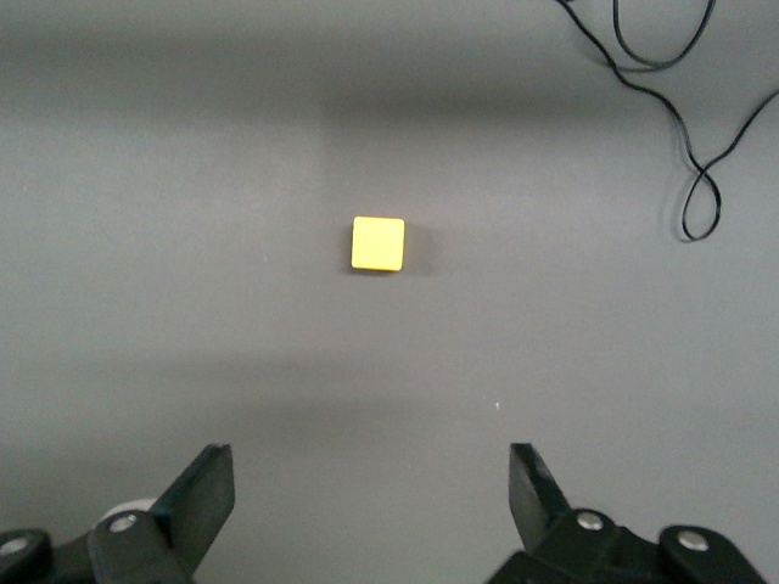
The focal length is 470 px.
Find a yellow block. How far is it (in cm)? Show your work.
Location: (377, 236)
Endpoints: (376, 269), (379, 218)
Size in the image = sqrt((379 - 376)**2 + (269 - 218)**2) = 51 px
Actual size ~ 5.1 cm
Distance = focal length * actual size / size in the image = 470 * 5.1 / 51 = 47.0 cm
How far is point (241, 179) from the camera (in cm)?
52.0
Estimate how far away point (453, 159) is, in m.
0.51
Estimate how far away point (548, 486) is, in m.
0.12
